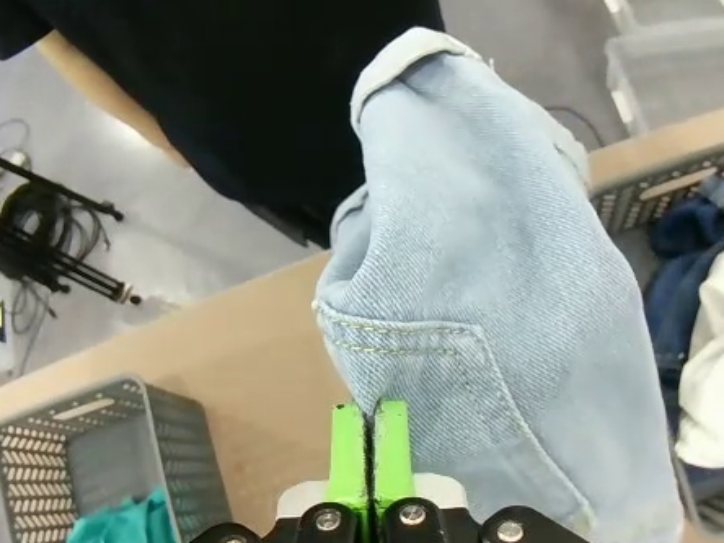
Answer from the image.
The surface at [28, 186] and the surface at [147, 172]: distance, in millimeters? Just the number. 520
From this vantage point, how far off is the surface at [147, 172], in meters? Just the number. 1.832
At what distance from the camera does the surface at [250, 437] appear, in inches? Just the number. 23.5
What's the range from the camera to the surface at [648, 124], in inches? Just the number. 55.2
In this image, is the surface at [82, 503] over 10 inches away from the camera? Yep.
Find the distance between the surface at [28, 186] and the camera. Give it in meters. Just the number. 1.911
